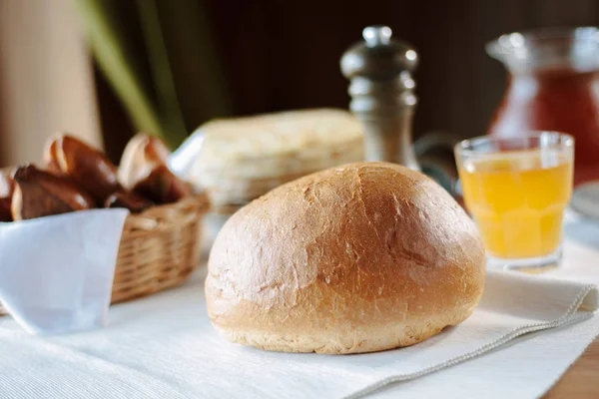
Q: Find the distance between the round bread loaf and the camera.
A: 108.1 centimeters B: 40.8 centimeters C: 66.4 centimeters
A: C
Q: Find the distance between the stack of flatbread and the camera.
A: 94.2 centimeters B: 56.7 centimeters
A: A
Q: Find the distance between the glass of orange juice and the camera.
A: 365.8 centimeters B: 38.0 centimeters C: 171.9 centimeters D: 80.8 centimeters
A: D
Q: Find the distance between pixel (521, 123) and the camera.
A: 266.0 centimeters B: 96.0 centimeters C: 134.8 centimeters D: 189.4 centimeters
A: B
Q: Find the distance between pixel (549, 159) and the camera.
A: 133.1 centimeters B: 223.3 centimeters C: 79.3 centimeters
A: C
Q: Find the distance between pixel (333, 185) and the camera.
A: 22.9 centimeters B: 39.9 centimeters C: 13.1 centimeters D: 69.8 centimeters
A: D
